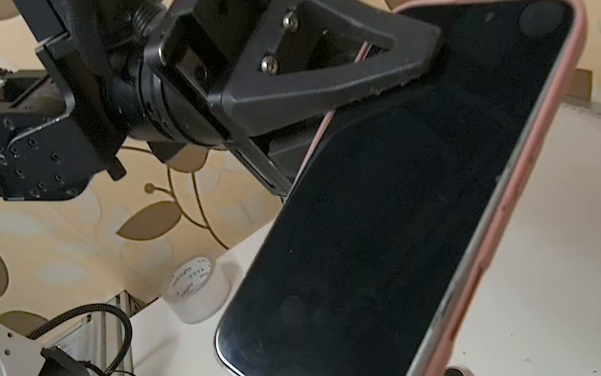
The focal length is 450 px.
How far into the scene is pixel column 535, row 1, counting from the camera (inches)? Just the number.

6.1

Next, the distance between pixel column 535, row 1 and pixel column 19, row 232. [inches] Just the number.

29.4

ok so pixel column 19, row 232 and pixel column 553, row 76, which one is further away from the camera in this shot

pixel column 19, row 232

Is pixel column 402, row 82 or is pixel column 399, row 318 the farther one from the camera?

pixel column 402, row 82

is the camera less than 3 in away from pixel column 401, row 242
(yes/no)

no

